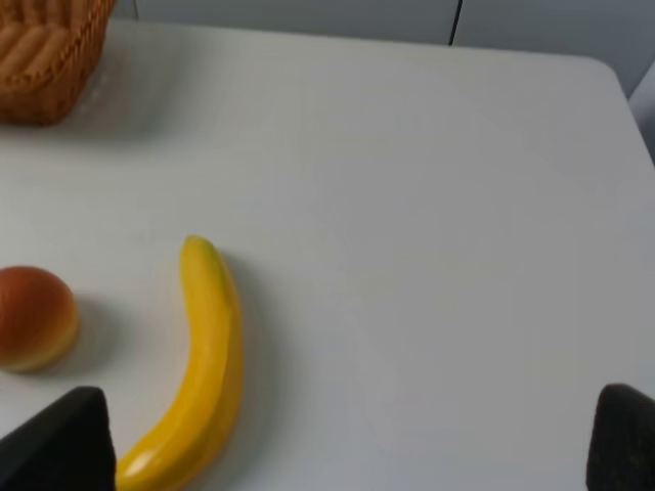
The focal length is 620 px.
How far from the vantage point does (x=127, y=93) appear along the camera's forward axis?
0.576 metres

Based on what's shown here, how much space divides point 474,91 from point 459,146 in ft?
0.296

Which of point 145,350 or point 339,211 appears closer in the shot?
point 145,350

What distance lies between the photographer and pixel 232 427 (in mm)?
378

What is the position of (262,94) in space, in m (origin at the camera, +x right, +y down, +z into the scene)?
(-0.064, -0.144, 0.593)

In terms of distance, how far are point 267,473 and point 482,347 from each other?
0.169m

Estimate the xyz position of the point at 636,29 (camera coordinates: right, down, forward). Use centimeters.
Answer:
(36.0, -25.6, 74.0)

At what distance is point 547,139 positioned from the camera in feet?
1.918

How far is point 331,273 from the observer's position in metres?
0.460

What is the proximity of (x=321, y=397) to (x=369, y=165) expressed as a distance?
0.223 m

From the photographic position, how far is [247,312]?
0.432 meters

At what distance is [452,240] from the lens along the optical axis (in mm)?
492

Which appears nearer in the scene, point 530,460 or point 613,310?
point 530,460

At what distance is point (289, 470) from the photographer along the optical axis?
0.367 meters

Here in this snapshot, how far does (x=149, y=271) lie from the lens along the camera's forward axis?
0.448m

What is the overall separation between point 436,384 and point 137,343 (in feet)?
0.650

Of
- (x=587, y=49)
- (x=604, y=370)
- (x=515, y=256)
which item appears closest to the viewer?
(x=604, y=370)

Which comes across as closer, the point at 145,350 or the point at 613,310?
the point at 145,350

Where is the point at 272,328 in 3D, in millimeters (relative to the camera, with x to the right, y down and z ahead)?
(-39, 56, 426)

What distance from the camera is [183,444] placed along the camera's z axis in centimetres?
33.3

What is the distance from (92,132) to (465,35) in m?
0.460

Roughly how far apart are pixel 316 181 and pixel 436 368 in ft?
0.622

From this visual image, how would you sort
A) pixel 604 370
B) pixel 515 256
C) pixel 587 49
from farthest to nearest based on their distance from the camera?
pixel 587 49, pixel 515 256, pixel 604 370
